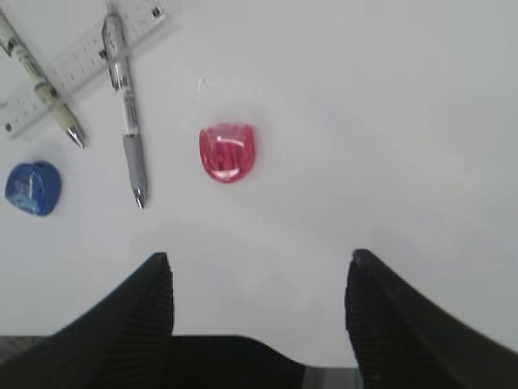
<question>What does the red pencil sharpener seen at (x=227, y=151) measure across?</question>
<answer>3.8cm</answer>
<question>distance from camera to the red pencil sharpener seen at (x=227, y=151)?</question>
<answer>27.4cm</answer>
